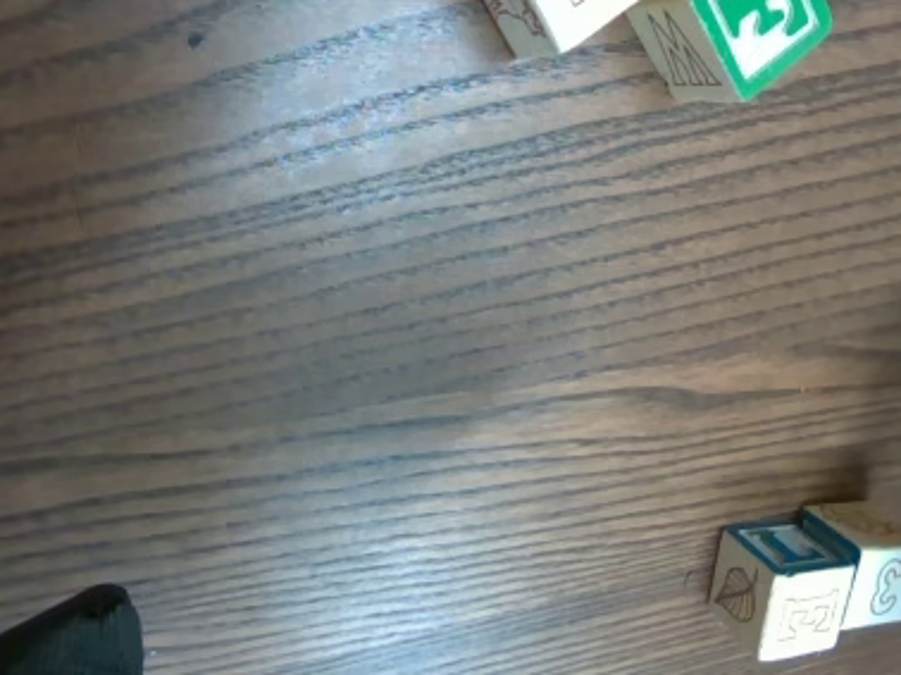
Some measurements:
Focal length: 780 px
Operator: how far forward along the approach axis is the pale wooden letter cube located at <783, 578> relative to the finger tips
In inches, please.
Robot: I'd say 4.1 inches.
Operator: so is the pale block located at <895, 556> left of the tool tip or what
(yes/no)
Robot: No
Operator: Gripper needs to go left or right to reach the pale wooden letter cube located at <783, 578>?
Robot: For the pale wooden letter cube located at <783, 578>, it's right.
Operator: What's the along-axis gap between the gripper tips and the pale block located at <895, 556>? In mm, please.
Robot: About 120 millimeters along the axis.
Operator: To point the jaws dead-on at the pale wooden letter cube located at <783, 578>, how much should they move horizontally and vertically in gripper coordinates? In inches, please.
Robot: The in-plane displacement from the gripper axis to the pale wooden letter cube located at <783, 578> amounts to 2.9 inches to the right and 3.4 inches down.
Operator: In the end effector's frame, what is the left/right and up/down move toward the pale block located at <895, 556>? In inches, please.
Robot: The in-plane displacement from the gripper axis to the pale block located at <895, 556> amounts to 4.5 inches to the right and 3.6 inches down.
